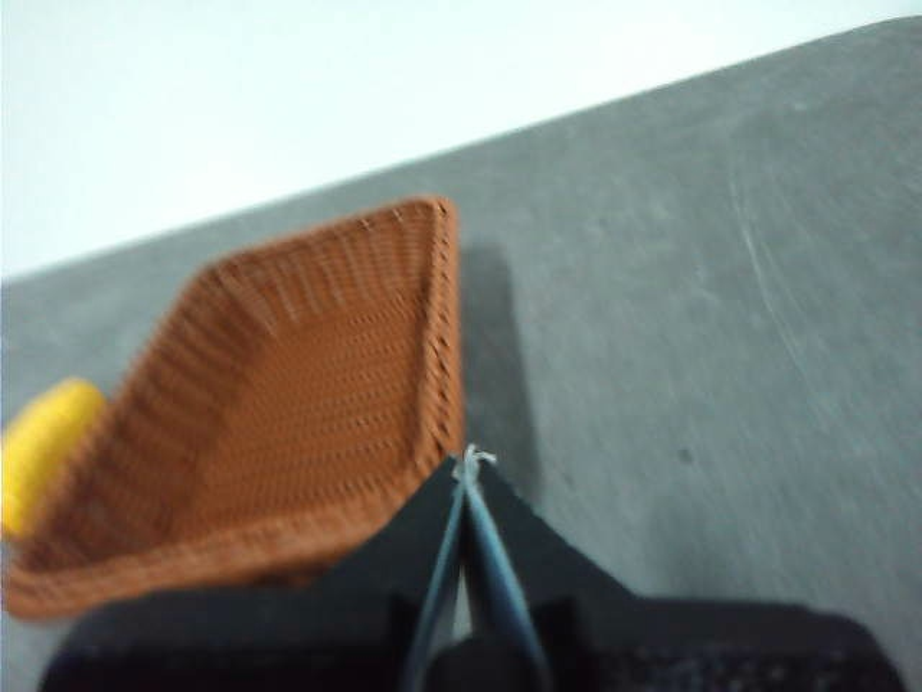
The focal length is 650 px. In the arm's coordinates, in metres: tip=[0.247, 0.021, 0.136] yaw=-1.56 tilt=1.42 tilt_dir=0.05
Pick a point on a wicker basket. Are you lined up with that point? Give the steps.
Wicker basket: pixel (275, 418)
Where the gripper would land if lowered vertically: below the image
Offset right in the image ~ -0.150 m
Offset up in the image ~ 0.209 m
Image right, in the arm's axes = (cos(yaw), sin(yaw)) = (cos(-1.56), sin(-1.56)) = (0.011, -1.000)
Image up, in the arm's axes = (-sin(yaw), cos(yaw)) = (1.000, 0.011)
Move = offset right * image right + offset up * image up = -0.150 * (0.011, -1.000) + 0.209 * (1.000, 0.011) = (0.207, 0.152) m
Target = tip + move = (0.247, 0.021) + (0.207, 0.152) = (0.454, 0.173) m
Length of the move = sqrt(0.207**2 + 0.152**2) = 0.257 m
Lined up (within 0.02 m)? 0.257 >= 0.02, so no
